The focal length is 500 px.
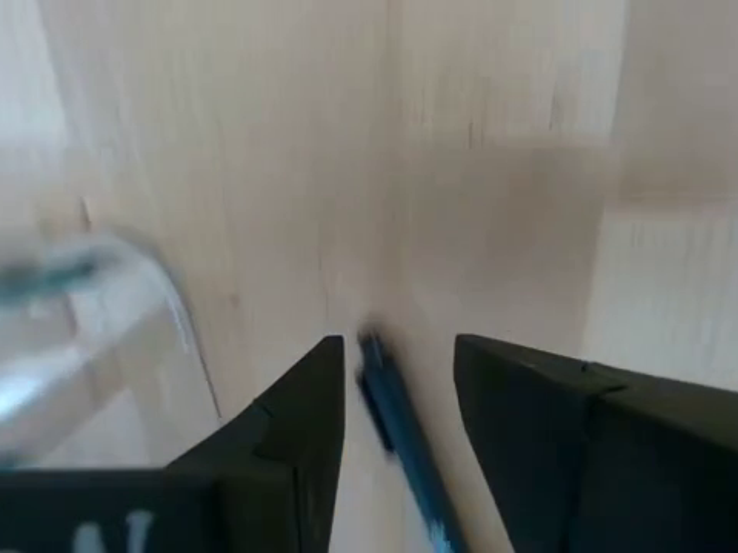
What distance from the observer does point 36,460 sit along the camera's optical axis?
192 millimetres

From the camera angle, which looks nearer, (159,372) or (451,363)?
(451,363)

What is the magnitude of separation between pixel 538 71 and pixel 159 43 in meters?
0.09

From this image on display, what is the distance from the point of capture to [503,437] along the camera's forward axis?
0.275 ft

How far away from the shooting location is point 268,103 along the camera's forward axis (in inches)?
4.86

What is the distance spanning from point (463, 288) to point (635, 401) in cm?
7.3

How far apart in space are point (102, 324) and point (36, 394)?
0.158 ft

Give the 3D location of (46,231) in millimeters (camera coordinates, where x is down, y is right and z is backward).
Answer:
(-14, -100, -152)

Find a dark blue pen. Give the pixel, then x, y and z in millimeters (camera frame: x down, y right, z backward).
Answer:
(398,433), at (44, 8, -140)

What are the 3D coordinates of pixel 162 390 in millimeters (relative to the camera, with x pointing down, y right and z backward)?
(38, -69, -164)

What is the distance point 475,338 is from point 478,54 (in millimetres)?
62

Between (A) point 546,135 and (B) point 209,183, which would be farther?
(B) point 209,183

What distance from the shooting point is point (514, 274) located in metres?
0.12

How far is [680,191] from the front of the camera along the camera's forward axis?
0.363ft

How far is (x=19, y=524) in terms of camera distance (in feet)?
0.11

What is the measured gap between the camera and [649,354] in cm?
12.5

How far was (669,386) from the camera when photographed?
0.205 feet

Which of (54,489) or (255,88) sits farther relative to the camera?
(255,88)
